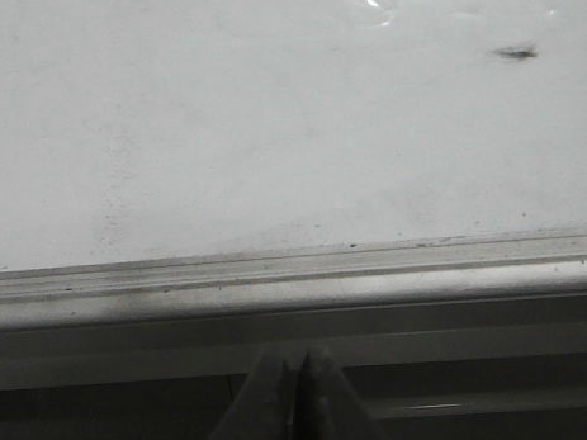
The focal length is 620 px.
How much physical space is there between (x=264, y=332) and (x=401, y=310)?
48 millimetres

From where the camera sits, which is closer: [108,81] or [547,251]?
[547,251]

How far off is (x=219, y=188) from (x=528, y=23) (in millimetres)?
120

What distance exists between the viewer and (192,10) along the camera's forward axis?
22.5cm

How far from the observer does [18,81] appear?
0.749 ft

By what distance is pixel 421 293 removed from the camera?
20.7cm

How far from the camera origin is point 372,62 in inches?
8.60

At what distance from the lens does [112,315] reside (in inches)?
8.46

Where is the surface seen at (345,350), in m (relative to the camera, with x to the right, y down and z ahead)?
(0.019, 0.047, 0.226)

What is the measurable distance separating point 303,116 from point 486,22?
70 mm

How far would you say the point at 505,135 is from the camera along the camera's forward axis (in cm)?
21.2

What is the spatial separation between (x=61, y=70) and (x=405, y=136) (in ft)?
0.412

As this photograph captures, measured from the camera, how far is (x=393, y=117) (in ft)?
0.710

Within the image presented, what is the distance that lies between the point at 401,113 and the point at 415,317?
2.77 inches

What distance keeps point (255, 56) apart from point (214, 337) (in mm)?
101

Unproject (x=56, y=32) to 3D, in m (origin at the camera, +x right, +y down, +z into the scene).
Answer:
(-0.086, -0.068, 0.228)

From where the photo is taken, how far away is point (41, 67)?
0.748 feet

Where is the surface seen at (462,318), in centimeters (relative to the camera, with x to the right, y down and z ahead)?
(5.8, 3.4, 21.4)

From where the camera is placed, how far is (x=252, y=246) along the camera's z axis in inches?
8.54
